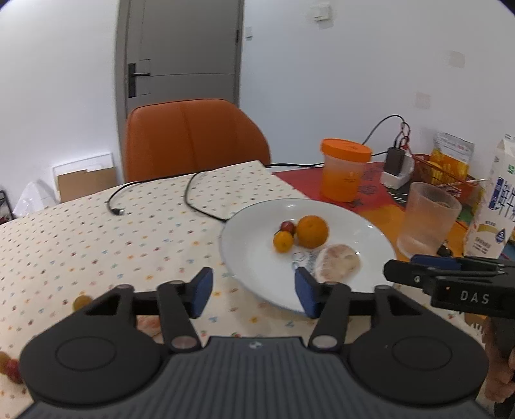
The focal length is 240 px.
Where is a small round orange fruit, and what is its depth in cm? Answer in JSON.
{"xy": [282, 242], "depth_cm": 28.6}
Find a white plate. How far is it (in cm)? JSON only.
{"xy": [254, 255], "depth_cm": 28.1}
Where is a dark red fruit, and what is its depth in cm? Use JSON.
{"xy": [287, 226], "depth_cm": 30.7}
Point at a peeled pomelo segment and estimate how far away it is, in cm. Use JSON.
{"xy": [338, 263], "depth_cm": 25.9}
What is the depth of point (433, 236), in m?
0.27
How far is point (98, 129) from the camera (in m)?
1.26
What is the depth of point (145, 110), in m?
0.53
